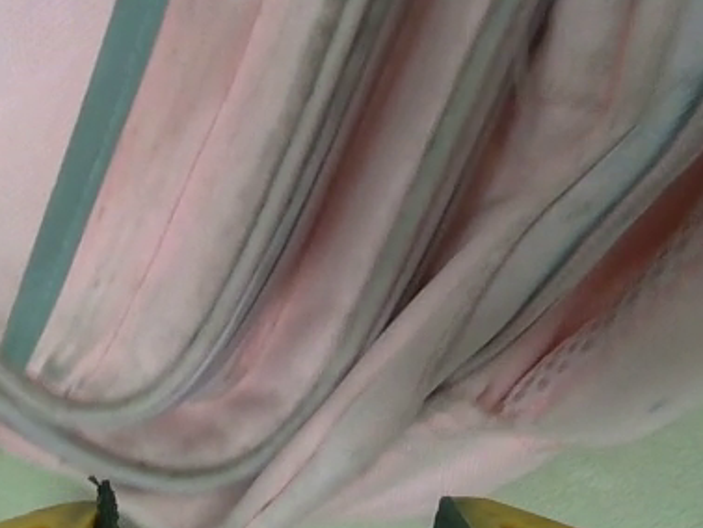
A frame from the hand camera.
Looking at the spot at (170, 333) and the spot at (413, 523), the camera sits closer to the spot at (170, 333).
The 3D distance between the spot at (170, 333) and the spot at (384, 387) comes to 5 centimetres.
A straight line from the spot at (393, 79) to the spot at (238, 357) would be 7 centimetres long.
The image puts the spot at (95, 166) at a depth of 15 centimetres.
